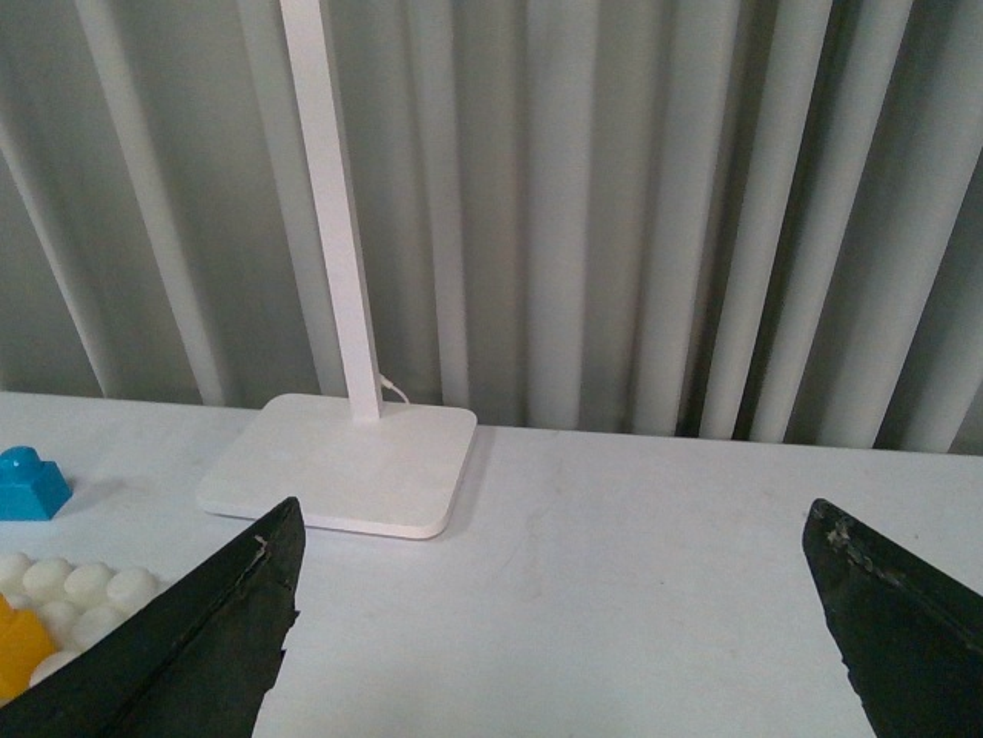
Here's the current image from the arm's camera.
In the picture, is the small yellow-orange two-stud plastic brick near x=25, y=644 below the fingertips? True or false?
true
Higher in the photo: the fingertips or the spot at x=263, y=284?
the spot at x=263, y=284
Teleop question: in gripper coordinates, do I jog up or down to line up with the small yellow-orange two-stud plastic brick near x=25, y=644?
down
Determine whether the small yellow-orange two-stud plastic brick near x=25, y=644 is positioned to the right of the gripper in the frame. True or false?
false
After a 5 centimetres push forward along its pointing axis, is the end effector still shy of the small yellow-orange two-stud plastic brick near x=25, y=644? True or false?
true
